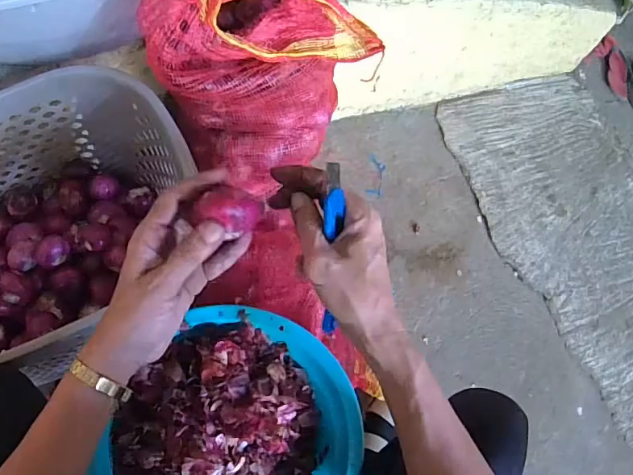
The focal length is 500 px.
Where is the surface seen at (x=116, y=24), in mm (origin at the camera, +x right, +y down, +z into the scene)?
(-218, -267, 529)

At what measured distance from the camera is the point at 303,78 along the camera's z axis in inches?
21.93

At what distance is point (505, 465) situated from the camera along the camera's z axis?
14.96 inches

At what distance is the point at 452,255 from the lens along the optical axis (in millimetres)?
1029

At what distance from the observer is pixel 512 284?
1.056 metres

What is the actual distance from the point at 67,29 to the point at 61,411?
43.2 centimetres

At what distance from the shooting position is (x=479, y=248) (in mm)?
1062

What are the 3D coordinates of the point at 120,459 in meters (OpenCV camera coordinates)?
(-0.274, 0.320, 0.626)

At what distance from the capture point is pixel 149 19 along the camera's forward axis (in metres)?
0.435

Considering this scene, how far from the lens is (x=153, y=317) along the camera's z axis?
0.326 metres

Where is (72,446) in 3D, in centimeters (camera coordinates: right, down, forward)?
(-17.0, 14.8, 30.2)

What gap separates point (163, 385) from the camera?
25.48 inches

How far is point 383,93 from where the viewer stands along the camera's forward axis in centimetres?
106.0

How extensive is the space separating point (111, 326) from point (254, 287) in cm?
51.0

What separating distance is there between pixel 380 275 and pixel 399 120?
0.840 m
